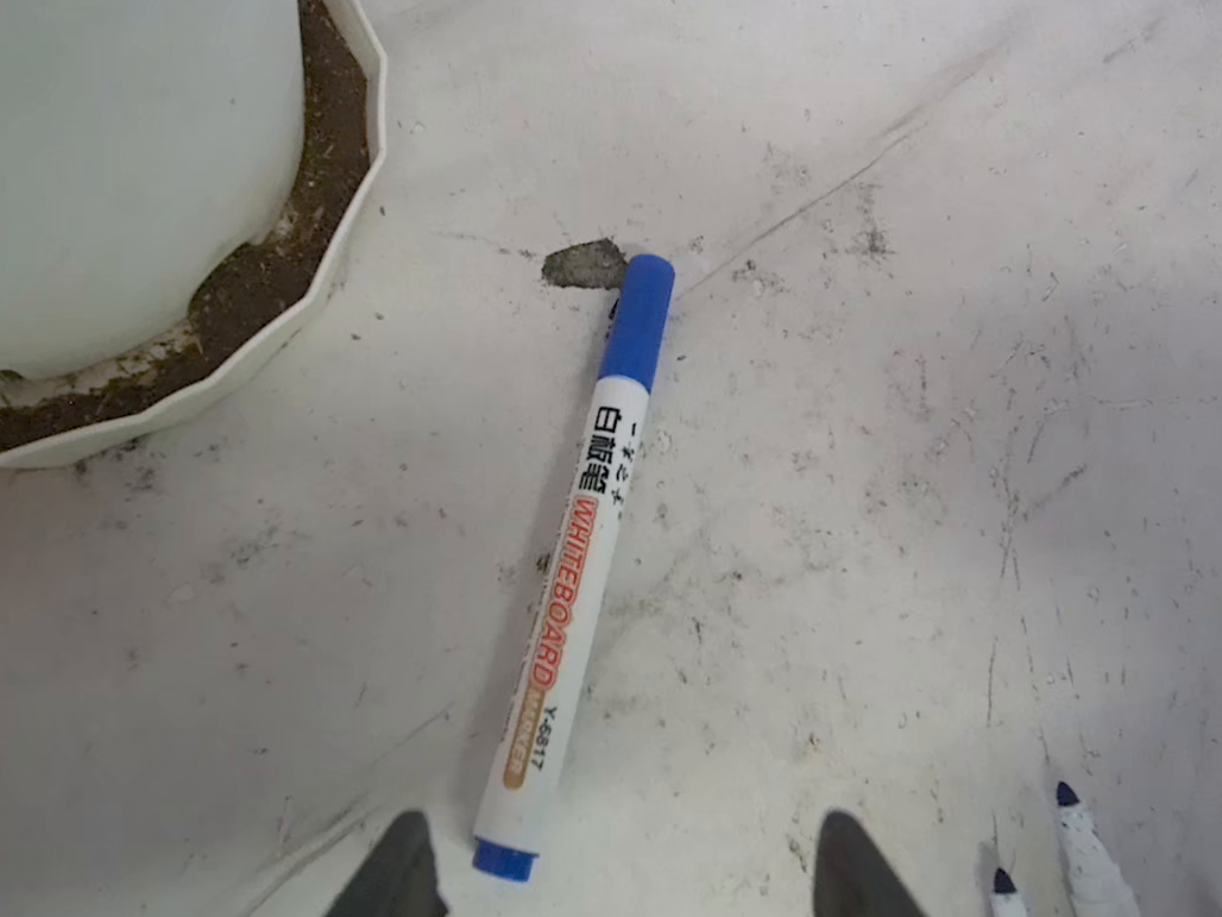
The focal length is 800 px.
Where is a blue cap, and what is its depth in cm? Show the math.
Position in the image: (643, 308)
Edges: (626, 376), (656, 257)
Span in the image = sqrt((656 - 626)^2 + (376 - 257)^2) = 123 px
Actual span: about 3.2 cm
Distance = focal length * actual span / span in the image = 800 * 3.2 / 123 = 20.8 cm
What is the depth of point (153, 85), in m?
0.122
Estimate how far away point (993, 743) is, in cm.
20.4
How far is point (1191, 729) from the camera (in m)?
0.221
